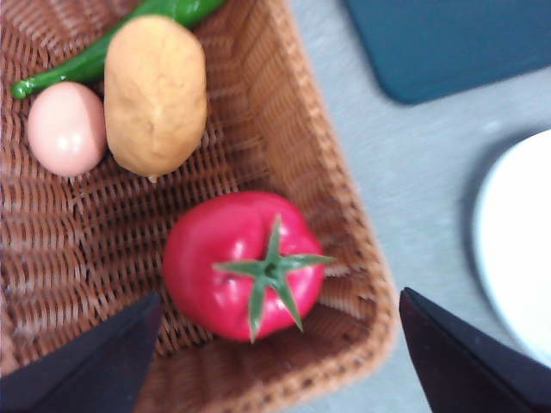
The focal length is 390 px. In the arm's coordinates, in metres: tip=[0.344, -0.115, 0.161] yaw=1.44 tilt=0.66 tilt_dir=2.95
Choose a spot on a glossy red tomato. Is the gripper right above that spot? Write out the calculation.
Glossy red tomato: pixel (244, 263)
Where the gripper would land: (278, 310)
Error right in the image ~ -0.016 m
Error up in the image ~ 0.021 m
Image right, in the arm's axes = (cos(yaw), sin(yaw)) = (cos(1.44), sin(1.44)) = (0.130, 0.991)
Image up, in the arm's axes = (-sin(yaw), cos(yaw)) = (-0.991, 0.130)
Move = error right * image right + error up * image up = -0.016 * (0.130, 0.991) + 0.021 * (-0.991, 0.130) = (-0.023, -0.013) m
Target = tip + move = (0.344, -0.115) + (-0.023, -0.013) = (0.321, -0.128) m
Distance to move = sqrt((-0.023)**2 + (-0.013)**2) = 0.026 m
Lined up (within 0.02 m)? 0.026 >= 0.02, so no
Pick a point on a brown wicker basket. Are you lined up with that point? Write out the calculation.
Brown wicker basket: pixel (339, 181)
Where the gripper would land: (278, 310)
Error right in the image ~ 0.034 m
Error up in the image ~ 0.070 m
Image right, in the arm's axes = (cos(yaw), sin(yaw)) = (cos(1.44), sin(1.44)) = (0.130, 0.991)
Image up, in the arm's axes = (-sin(yaw), cos(yaw)) = (-0.991, 0.130)
Move = error right * image right + error up * image up = 0.034 * (0.130, 0.991) + 0.070 * (-0.991, 0.130) = (-0.065, 0.043) m
Target = tip + move = (0.344, -0.115) + (-0.065, 0.043) = (0.279, -0.072) m
Distance to move = sqrt((-0.065)**2 + 0.043**2) = 0.078 m
Lined up (within 0.02 m)? 0.078 >= 0.02, so no
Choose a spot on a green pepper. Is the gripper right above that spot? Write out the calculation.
Green pepper: pixel (84, 66)
Where the gripper would land: (278, 310)
Error right in the image ~ -0.122 m
Error up in the image ~ 0.153 m
Image right, in the arm's axes = (cos(yaw), sin(yaw)) = (cos(1.44), sin(1.44)) = (0.130, 0.991)
Image up, in the arm's axes = (-sin(yaw), cos(yaw)) = (-0.991, 0.130)
Move = error right * image right + error up * image up = -0.122 * (0.130, 0.991) + 0.153 * (-0.991, 0.130) = (-0.167, -0.101) m
Target = tip + move = (0.344, -0.115) + (-0.167, -0.101) = (0.177, -0.216) m
Distance to move = sqrt((-0.167)**2 + (-0.101)**2) = 0.195 m
Lined up (within 0.02 m)? 0.195 >= 0.02, so no
